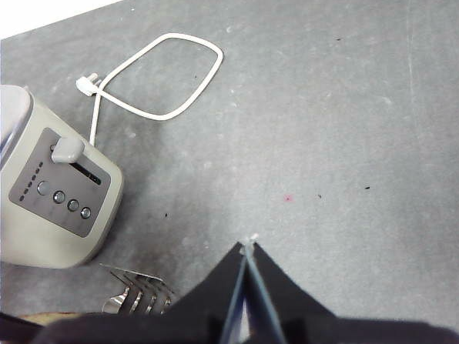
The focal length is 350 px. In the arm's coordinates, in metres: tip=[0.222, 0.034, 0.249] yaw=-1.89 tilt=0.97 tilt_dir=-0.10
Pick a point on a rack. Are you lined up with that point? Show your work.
Rack: at (139, 296)
Going straight down, the gripper lands at: (324, 340)
Error right in the picture ≈ -0.202 m
Error up in the picture ≈ 0.051 m
Picture right, in the arm's axes = (cos(yaw), sin(yaw)) = (cos(-1.89), sin(-1.89)) = (-0.314, -0.949)
Picture up, in the arm's axes = (-sin(yaw), cos(yaw)) = (0.949, -0.314)
Move = error right × picture right + error up × picture up = -0.202 × (-0.314, -0.949) + 0.051 × (0.949, -0.314) = (0.112, 0.176) m
Goal = tip + move = (0.222, 0.034) + (0.112, 0.176) = (0.334, 0.210) m
Length of the move = √(0.112² + 0.176²) = 0.209 m
Lined up (within 0.02 m)? 0.209 ≥ 0.02, so no
